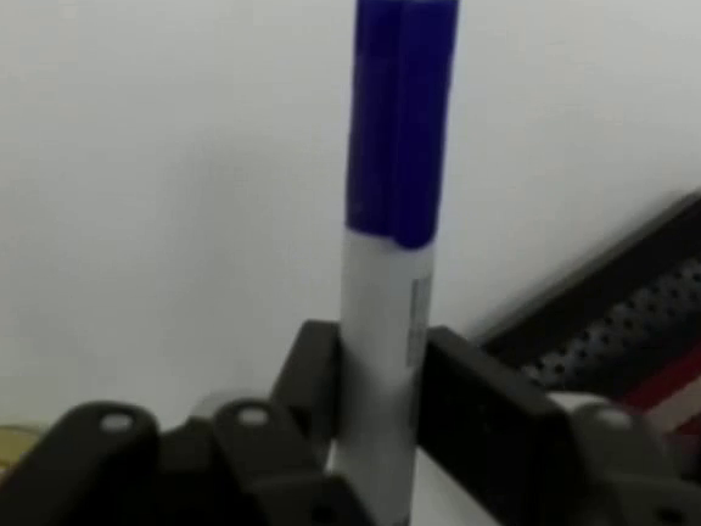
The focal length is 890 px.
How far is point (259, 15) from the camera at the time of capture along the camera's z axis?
0.795 feet

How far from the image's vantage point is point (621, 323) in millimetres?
270

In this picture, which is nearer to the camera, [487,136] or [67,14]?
[67,14]

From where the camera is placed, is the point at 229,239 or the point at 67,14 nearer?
the point at 67,14

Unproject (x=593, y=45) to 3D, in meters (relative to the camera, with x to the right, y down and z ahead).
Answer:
(0.068, -0.062, 0.270)

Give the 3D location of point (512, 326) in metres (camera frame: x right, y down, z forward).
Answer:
(0.047, 0.019, 0.273)

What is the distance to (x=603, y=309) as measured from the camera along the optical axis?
0.887 ft

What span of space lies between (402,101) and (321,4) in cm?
12.4

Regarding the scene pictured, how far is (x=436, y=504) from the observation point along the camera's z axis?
5.99 inches

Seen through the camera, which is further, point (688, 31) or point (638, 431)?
point (688, 31)

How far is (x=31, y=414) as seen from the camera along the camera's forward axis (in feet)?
0.806

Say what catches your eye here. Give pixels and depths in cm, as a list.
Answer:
- pen (392, 295): 14.8 cm

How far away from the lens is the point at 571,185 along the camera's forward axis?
0.276 meters

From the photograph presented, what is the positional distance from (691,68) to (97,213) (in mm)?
177

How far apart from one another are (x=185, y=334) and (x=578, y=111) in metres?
0.131

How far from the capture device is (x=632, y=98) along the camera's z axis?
0.276 metres

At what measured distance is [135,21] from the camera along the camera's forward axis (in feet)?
0.767
